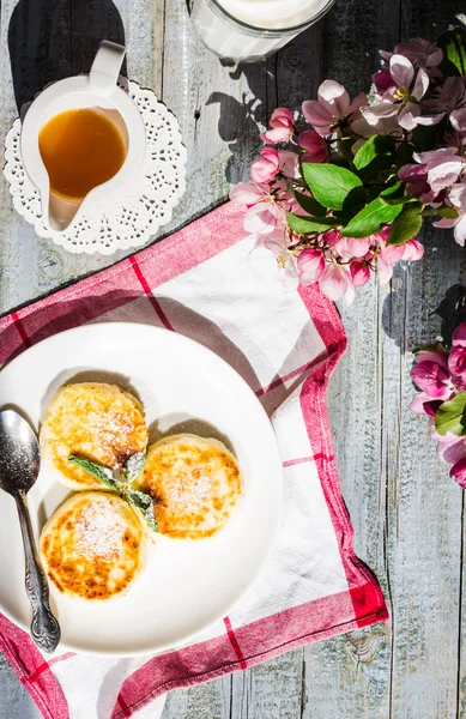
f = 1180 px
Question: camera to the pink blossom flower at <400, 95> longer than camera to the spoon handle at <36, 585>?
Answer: no

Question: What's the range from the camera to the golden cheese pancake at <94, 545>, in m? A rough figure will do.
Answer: Approximately 0.70 meters.

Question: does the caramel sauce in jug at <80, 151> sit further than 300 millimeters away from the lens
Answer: yes

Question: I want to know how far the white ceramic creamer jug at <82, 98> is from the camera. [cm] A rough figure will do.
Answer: Maybe 67 centimeters.

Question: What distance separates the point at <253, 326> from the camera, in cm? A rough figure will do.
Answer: 73 centimeters.

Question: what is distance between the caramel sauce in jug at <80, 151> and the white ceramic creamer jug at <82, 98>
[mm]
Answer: Straight line: 30 millimeters.

